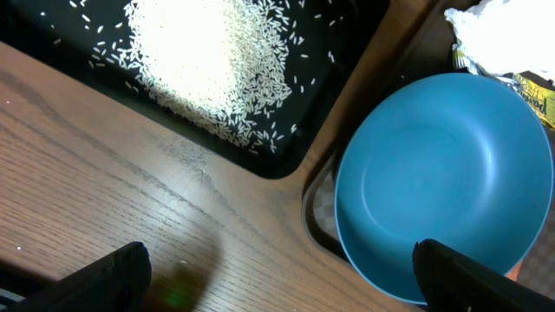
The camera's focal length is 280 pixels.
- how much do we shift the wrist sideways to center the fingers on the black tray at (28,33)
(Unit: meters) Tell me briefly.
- It comes to 0.197 m left.
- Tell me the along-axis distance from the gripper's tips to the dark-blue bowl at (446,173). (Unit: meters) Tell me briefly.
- Roughly 0.176 m ahead of the tips.
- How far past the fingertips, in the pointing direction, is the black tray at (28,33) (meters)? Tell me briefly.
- That'd be 0.168 m.
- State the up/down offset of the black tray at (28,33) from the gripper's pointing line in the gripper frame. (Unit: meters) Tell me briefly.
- Roughly 0.063 m up.
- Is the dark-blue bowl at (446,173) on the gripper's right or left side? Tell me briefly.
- Right, that's it.
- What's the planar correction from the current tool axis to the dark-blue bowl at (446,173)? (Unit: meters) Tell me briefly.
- Go 0.169 m right and 0.068 m down.
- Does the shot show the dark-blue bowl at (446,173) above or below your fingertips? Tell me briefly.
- The dark-blue bowl at (446,173) appears above the fingertips in the shot.
